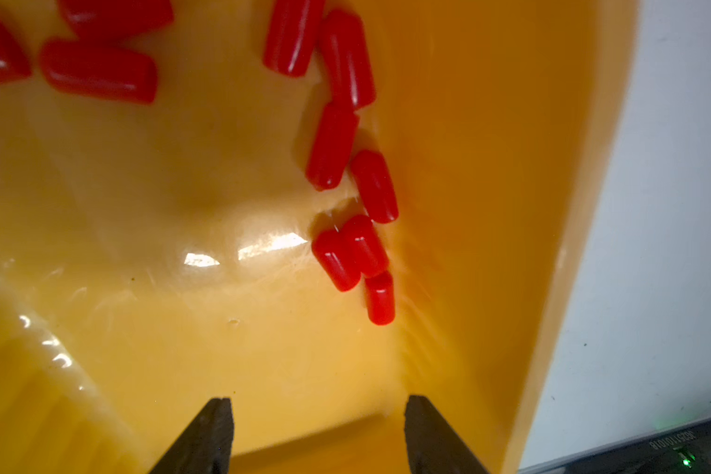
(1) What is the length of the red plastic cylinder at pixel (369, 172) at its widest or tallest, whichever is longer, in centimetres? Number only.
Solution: 2.6
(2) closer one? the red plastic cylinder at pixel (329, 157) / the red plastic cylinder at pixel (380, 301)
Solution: red plastic cylinder at pixel (329, 157)
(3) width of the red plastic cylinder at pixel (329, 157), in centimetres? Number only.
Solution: 1.2
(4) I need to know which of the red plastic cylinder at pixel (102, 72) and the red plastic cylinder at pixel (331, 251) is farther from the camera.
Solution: red plastic cylinder at pixel (331, 251)
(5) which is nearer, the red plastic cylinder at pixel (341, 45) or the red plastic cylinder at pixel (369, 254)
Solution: red plastic cylinder at pixel (341, 45)
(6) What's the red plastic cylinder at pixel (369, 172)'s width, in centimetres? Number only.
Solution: 1.2
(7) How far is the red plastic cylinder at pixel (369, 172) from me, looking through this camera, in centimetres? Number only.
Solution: 10.6
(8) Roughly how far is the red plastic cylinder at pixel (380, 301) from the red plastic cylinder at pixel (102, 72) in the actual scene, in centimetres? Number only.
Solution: 11.5
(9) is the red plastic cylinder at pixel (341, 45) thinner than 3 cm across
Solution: yes
